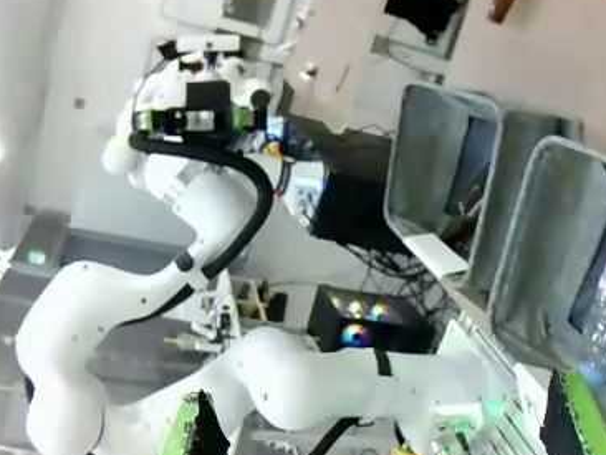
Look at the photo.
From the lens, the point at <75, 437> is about 0.778 metres away.
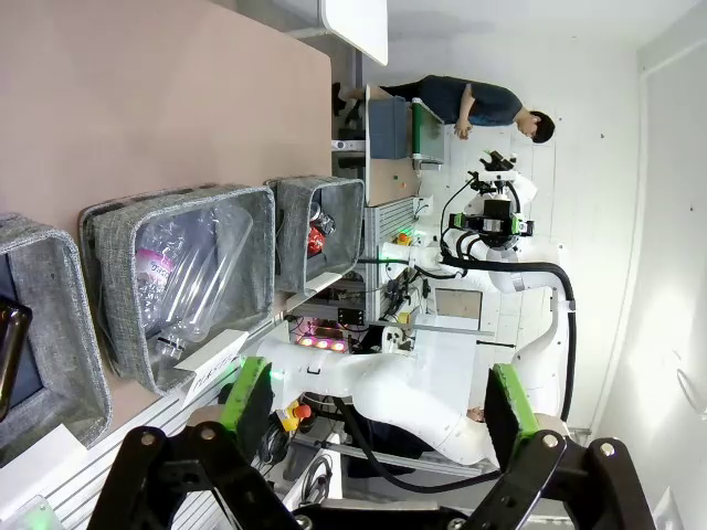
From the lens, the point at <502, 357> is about 3.363 metres away.
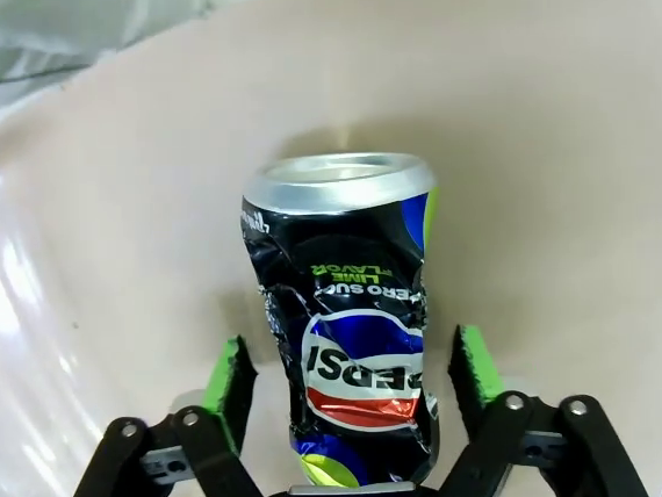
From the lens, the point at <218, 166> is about 0.137 metres away.
